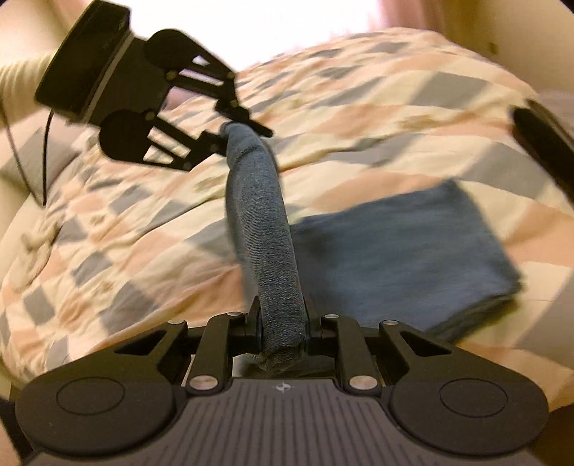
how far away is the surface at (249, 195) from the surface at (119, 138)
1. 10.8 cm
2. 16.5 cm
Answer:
1. 10.8 cm
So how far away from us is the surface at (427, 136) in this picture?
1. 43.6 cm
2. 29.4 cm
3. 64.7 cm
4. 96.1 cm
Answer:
1. 43.6 cm
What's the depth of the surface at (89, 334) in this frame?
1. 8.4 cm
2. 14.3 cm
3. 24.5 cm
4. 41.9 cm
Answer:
4. 41.9 cm
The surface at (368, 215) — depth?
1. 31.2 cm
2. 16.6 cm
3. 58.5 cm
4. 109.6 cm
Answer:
1. 31.2 cm
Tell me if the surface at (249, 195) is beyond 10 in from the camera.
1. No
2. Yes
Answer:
1. No
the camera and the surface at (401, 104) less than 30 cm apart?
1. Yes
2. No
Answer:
2. No
